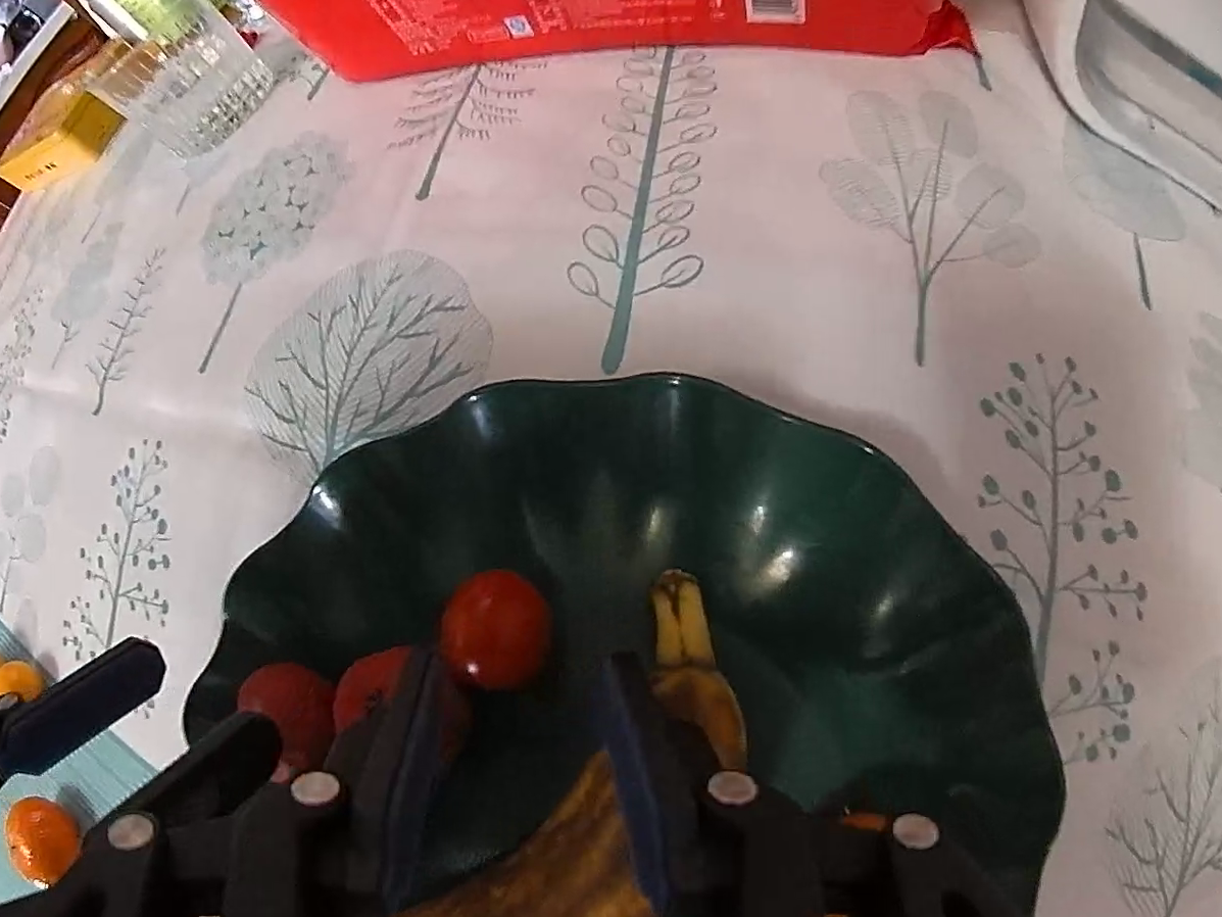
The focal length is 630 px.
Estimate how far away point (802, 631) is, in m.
0.13
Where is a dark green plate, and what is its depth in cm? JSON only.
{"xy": [872, 649], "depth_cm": 12.4}
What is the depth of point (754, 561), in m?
0.14
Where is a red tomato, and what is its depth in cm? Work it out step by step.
Location: (497, 622)
Endpoints: (495, 570), (495, 689)
Apparent size = 689 - 570 = 119 px
Physical size ≈ 2.9 cm
Depth = focal length · physical size / apparent size = 630 · 2.9 / 119 = 15.4 cm
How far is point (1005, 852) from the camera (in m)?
0.09
